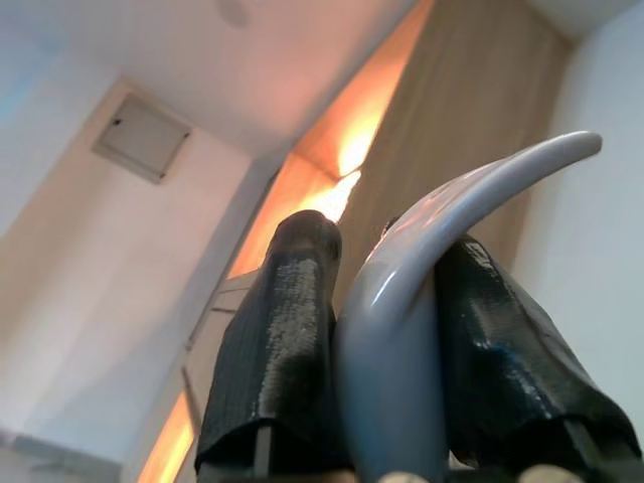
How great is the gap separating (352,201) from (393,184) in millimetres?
111

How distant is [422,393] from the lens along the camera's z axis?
63 mm

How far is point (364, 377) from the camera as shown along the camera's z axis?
0.061 metres

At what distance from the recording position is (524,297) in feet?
0.205

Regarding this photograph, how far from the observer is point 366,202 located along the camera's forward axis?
2.857 ft

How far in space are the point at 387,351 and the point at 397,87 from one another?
39.35 inches

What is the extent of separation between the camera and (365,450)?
6.0 cm

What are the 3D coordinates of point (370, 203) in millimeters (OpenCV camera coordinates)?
(106, -78, 873)

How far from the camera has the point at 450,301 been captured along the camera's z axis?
0.207 ft

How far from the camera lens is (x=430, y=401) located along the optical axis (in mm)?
64

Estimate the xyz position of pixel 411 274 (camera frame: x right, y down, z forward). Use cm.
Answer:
(1.4, 0.5, 6.4)

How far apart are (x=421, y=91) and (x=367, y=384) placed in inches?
40.49

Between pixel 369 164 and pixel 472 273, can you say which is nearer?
pixel 472 273

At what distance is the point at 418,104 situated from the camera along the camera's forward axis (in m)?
0.972

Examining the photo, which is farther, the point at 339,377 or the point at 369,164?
the point at 369,164

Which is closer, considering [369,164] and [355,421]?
[355,421]

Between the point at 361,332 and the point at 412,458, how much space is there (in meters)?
0.020

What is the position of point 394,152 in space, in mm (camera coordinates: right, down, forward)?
(166, -199, 918)

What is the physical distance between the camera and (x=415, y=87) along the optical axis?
0.981m

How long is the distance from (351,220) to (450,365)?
2.596 feet

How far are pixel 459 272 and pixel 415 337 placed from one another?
1.3 centimetres
